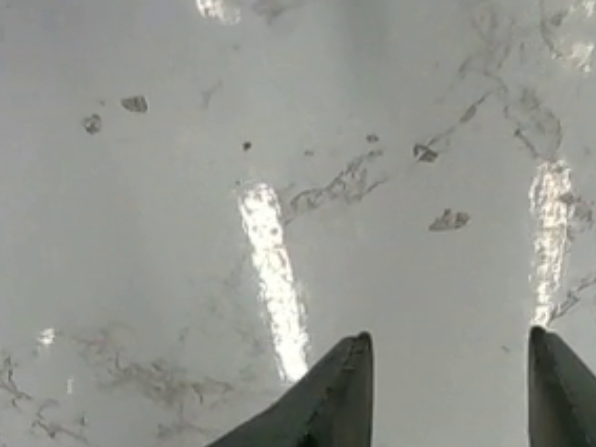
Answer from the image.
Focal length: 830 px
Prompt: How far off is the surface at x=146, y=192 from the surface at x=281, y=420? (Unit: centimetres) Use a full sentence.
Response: Between the surface at x=281, y=420 and the surface at x=146, y=192, the distance is 13.0 cm.

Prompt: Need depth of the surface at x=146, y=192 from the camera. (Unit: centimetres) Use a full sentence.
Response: The distance from the camera to the surface at x=146, y=192 comes out to 22.3 cm.

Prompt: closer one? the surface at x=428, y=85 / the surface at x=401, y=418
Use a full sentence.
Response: Between the surface at x=428, y=85 and the surface at x=401, y=418, the one more in the foreground is the surface at x=428, y=85.

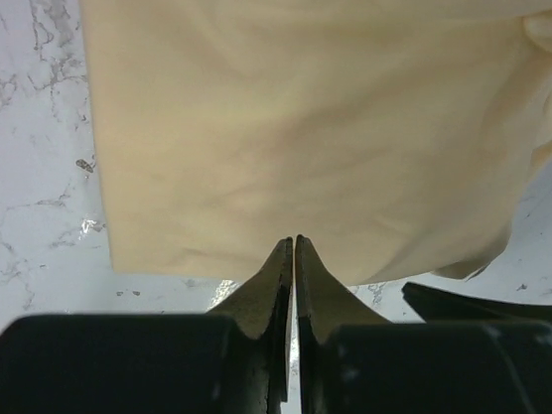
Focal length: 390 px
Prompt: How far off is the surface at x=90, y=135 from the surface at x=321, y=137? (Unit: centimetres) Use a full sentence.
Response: Between the surface at x=321, y=137 and the surface at x=90, y=135, the distance is 13.3 cm.

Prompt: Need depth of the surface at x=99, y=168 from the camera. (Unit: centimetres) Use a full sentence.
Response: The distance from the camera to the surface at x=99, y=168 comes out to 19.9 cm.

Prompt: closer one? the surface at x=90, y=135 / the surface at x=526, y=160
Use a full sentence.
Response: Between the surface at x=90, y=135 and the surface at x=526, y=160, the one more in the foreground is the surface at x=526, y=160.

